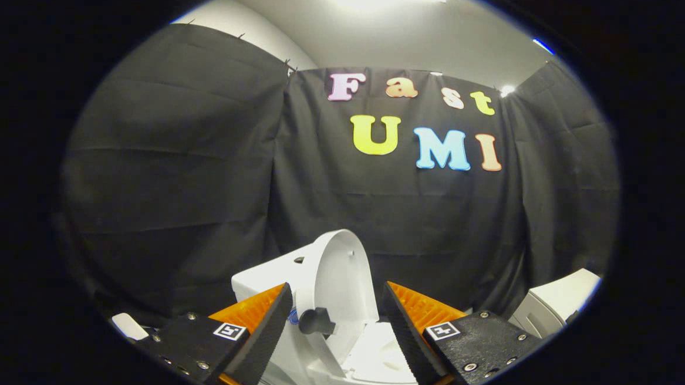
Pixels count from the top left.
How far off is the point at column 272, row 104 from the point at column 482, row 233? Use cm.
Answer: 167.0
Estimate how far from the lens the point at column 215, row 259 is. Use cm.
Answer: 75.2
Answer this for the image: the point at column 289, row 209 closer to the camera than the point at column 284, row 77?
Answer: yes
